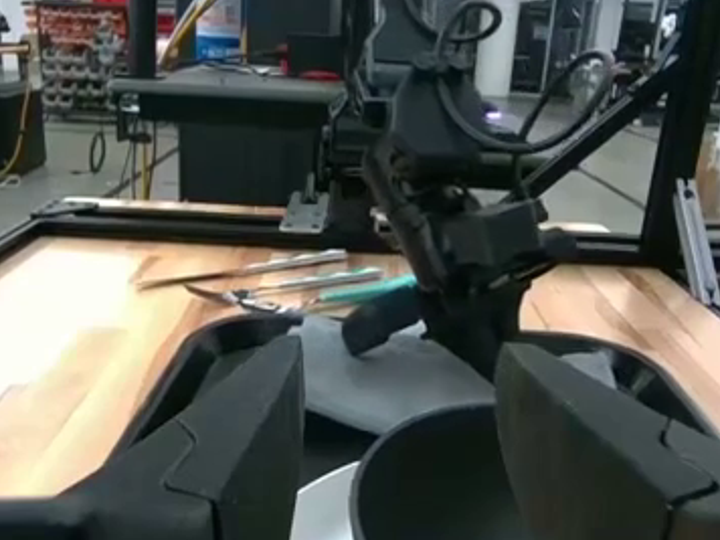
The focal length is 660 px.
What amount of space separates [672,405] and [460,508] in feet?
0.702

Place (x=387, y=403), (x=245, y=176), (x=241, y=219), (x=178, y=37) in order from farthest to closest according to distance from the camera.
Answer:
(x=245, y=176)
(x=178, y=37)
(x=241, y=219)
(x=387, y=403)

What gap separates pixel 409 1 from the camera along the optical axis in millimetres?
461

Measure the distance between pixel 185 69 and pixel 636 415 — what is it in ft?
4.464

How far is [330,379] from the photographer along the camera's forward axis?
0.468m

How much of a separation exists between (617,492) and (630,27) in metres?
5.016

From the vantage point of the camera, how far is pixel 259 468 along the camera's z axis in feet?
0.239

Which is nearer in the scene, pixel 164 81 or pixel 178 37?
pixel 164 81

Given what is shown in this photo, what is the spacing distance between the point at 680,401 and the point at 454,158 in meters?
0.236

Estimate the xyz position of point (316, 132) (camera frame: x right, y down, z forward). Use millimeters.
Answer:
(-76, -239, 1128)

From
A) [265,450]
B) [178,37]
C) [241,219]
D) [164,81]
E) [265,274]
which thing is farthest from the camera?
[178,37]

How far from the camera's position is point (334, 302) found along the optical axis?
63.8cm

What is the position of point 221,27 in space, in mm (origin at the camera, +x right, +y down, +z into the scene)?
(-313, -547, 1448)

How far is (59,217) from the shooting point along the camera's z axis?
2.582 ft

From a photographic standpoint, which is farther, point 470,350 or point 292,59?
point 292,59

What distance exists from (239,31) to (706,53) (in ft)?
3.398

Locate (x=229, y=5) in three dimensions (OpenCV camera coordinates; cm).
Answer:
(-29.2, -59.2, 143.6)

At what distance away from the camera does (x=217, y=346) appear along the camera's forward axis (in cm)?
52.5

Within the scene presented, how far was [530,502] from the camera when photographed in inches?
3.61

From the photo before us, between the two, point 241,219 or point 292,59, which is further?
point 292,59

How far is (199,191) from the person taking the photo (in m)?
2.243

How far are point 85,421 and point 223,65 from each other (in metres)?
1.079

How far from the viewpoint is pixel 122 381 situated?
0.481 metres
